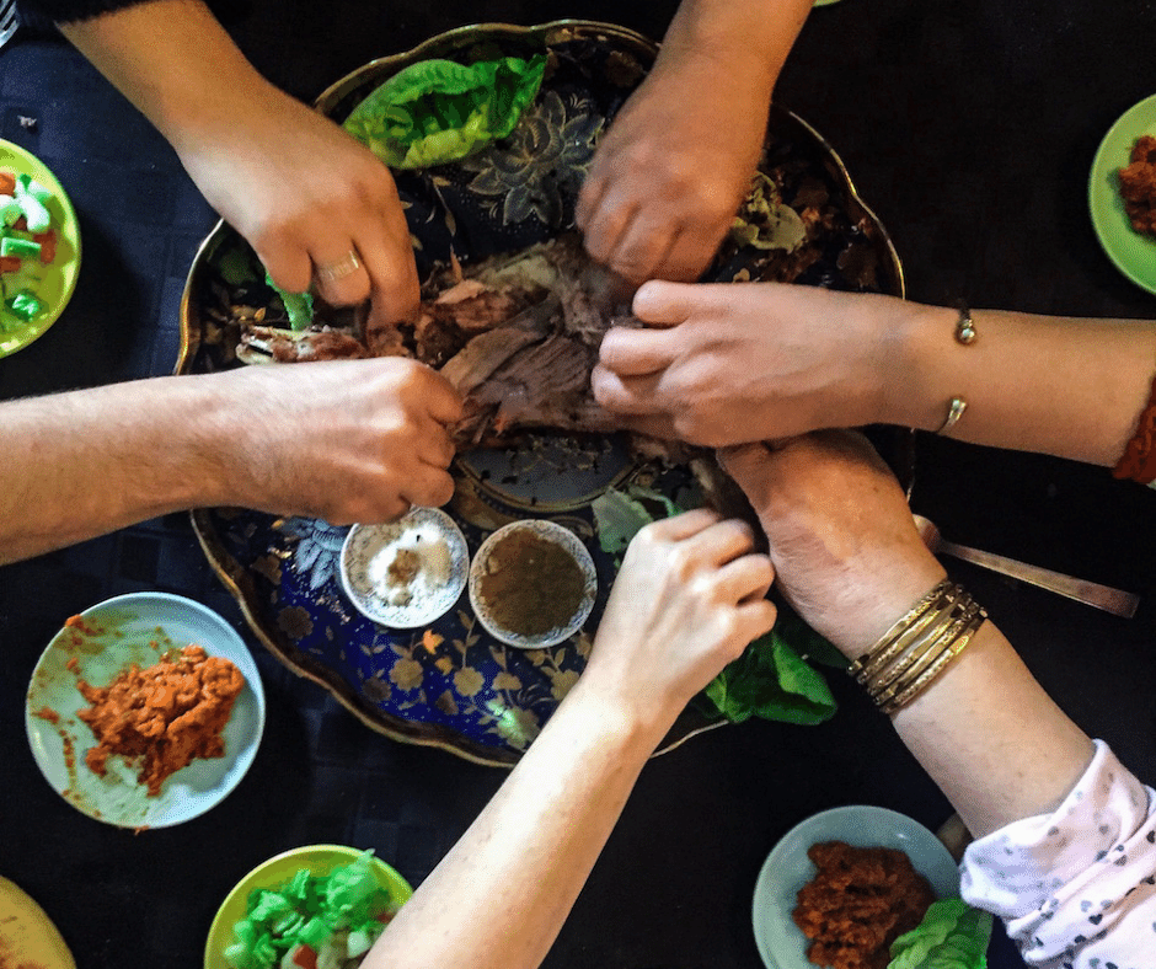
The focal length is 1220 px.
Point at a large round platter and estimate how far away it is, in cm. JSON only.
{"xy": [522, 476], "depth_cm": 77.1}
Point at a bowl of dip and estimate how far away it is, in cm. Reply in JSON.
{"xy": [533, 584], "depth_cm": 76.0}
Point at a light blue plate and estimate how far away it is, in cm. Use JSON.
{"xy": [98, 667], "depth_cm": 79.1}
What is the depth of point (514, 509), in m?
0.772
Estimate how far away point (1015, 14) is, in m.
0.816
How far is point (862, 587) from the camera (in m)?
0.690
